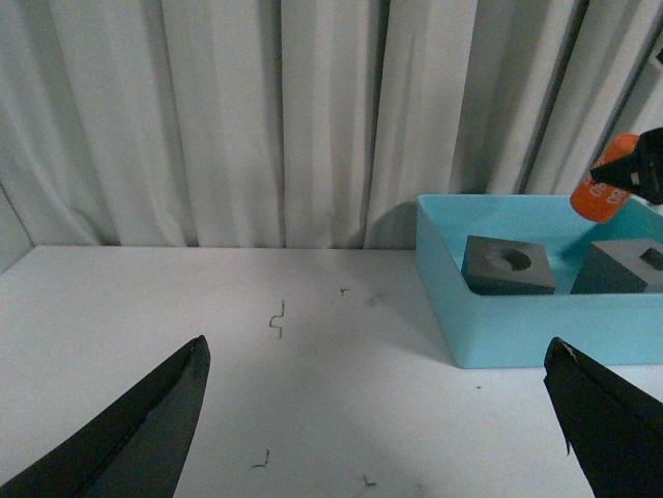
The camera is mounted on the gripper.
depth reading for pixel [84, 157]: 56.4 cm.
nearer the camera, pixel [285, 394] or pixel [131, 298]: Pixel [285, 394].
pixel [298, 112] camera distance: 50.9 cm.
